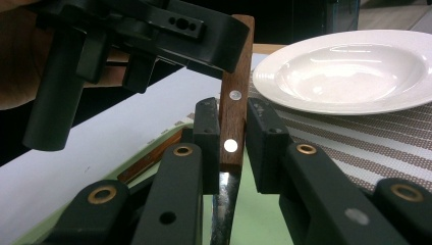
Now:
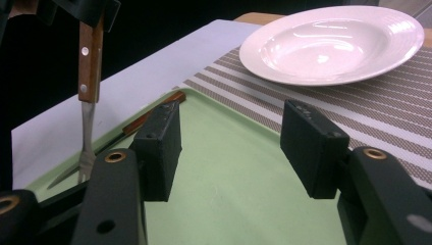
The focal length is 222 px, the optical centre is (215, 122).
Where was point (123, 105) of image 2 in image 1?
[117, 146]
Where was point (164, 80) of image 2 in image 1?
[165, 114]
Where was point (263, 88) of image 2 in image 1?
[287, 120]
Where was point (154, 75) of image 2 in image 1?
[152, 108]
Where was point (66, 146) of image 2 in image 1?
[42, 202]
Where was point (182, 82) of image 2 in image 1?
[186, 116]
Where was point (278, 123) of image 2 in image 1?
hidden
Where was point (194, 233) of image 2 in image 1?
out of view
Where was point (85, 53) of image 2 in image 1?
moved
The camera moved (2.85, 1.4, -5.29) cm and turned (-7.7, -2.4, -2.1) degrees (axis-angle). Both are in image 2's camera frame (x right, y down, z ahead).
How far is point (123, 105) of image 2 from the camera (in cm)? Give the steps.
Same point in image 1: (117, 146)
Lens distortion: small
Without the rotation = (117, 146) rotated by (7.7, 2.4, 2.1) degrees = (128, 113)
Shift in y = 113 - 105 = 8 px, too small to triangulate
Estimated depth ≈ 36.2 cm
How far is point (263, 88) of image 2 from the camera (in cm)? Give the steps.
Same point in image 1: (287, 120)
Lens distortion: small
Without the rotation = (287, 120) rotated by (7.7, 2.4, 2.1) degrees = (299, 93)
Shift in x = 299 - 263 = 36 px
Pixels from centre = 299 - 215 = 84 px
Depth = (focal length × move right - pixels from centre × move ahead) / shift = (222 × 2.85 - 84 × (-5.29)) / 36 = (632.7 - (-444.36)) / 36 = 1077.06 / 36 = 29.9 cm
